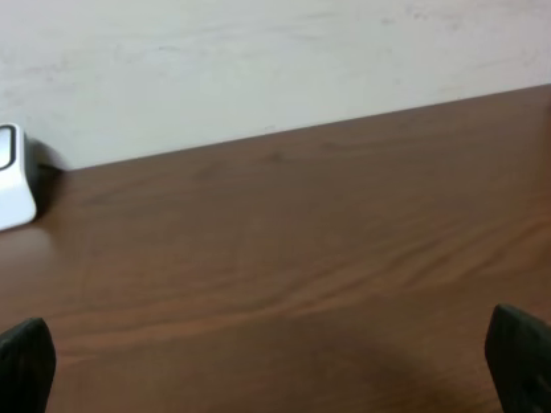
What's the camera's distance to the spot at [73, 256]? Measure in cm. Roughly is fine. 41 cm
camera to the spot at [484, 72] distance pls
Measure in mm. 602 mm
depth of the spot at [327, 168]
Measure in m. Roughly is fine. 0.50 m
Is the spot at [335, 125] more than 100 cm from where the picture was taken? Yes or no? no
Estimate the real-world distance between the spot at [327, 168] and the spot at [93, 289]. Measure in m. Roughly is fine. 0.28 m
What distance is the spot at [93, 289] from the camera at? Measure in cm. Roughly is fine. 37 cm
